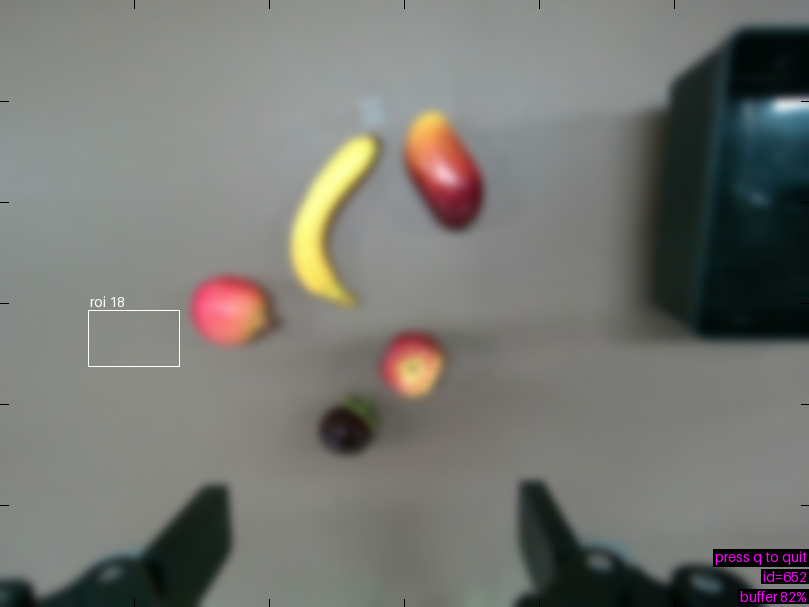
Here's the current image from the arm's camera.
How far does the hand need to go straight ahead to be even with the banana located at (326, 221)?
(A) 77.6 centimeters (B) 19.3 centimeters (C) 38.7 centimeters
C
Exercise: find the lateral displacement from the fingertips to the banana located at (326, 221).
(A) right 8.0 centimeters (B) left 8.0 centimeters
B
